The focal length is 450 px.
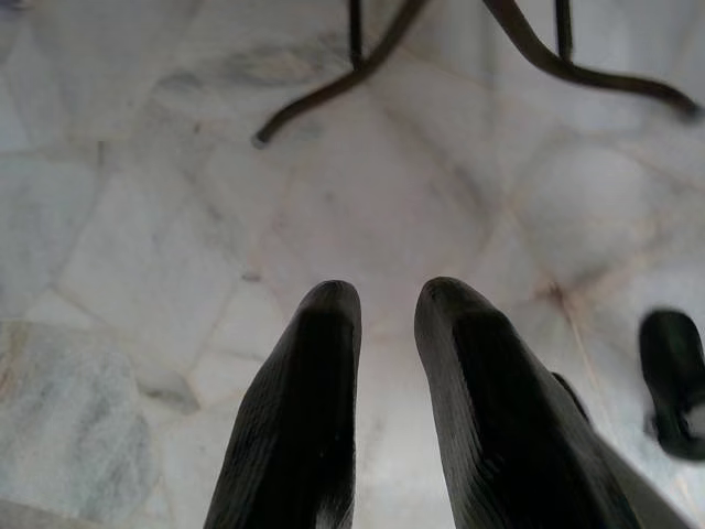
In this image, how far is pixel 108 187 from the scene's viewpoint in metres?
0.861

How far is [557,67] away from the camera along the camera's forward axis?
543 millimetres

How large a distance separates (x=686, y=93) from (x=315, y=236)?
581mm

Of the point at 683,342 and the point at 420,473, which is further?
the point at 420,473

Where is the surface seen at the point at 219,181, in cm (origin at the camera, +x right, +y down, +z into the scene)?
(-24.6, -15.0, 81.1)

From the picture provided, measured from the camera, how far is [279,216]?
2.498 ft

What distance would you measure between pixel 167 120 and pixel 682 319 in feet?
2.970

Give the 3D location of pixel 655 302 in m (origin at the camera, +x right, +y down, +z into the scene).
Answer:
(0.417, 0.053, 0.621)

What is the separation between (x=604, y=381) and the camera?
626 millimetres

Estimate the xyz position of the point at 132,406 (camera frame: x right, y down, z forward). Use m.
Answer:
(-0.395, 0.251, 0.792)

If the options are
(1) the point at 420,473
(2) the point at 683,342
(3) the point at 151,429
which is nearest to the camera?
(2) the point at 683,342

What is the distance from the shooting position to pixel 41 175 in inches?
35.11

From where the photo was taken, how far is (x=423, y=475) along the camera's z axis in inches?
26.24

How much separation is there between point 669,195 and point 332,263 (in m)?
0.498

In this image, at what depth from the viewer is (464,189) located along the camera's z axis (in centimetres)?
68.9

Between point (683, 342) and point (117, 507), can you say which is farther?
point (117, 507)

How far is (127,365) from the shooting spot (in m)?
0.805

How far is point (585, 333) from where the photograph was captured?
25.04 inches

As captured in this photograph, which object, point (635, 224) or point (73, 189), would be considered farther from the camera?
point (73, 189)

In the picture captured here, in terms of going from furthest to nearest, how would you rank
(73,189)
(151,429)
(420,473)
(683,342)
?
(73,189), (151,429), (420,473), (683,342)

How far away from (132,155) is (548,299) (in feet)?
2.559

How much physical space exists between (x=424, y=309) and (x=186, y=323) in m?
0.761

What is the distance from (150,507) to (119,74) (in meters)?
0.802
